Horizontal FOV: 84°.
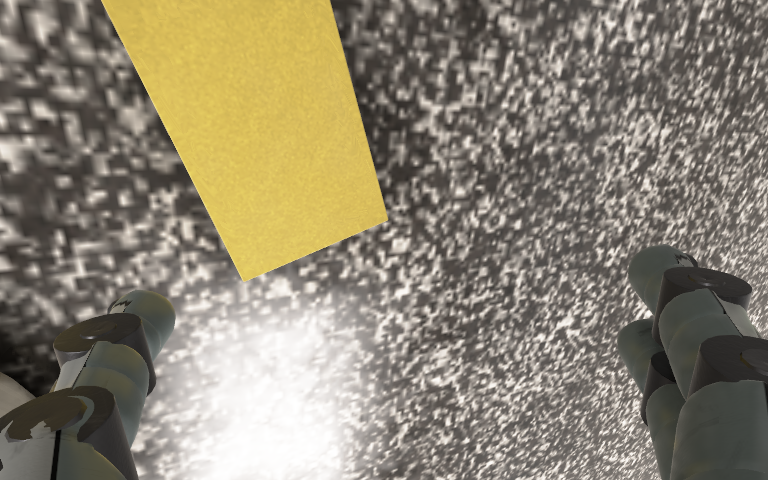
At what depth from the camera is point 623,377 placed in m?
0.503

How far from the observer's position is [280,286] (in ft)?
0.907

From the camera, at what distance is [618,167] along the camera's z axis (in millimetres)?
360

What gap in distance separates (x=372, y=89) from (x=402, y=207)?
0.080 metres

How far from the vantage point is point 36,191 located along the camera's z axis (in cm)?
20.5

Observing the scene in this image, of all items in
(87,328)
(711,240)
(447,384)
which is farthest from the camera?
(711,240)

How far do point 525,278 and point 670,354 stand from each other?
0.292 m

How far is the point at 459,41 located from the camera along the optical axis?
0.261 meters

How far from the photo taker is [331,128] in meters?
0.219

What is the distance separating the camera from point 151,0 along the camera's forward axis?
17.0 cm

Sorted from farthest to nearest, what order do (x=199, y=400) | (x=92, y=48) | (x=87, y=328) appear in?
(x=199, y=400) → (x=92, y=48) → (x=87, y=328)

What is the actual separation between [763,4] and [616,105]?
0.164 meters

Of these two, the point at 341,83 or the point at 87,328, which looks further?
the point at 341,83

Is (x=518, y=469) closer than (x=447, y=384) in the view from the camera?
No

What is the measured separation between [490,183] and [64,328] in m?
0.281

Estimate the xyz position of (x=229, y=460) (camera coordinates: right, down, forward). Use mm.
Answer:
(-114, 163, 315)

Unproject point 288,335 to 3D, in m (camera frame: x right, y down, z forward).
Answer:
(-0.066, 0.066, 0.293)

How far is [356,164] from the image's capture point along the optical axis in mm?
232

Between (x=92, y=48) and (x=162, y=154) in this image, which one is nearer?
(x=92, y=48)

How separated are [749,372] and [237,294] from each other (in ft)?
0.823

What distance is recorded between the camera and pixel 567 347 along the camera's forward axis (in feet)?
1.421

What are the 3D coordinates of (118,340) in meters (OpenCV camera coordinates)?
(-0.062, 0.023, 0.099)

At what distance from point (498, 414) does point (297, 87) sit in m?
0.372
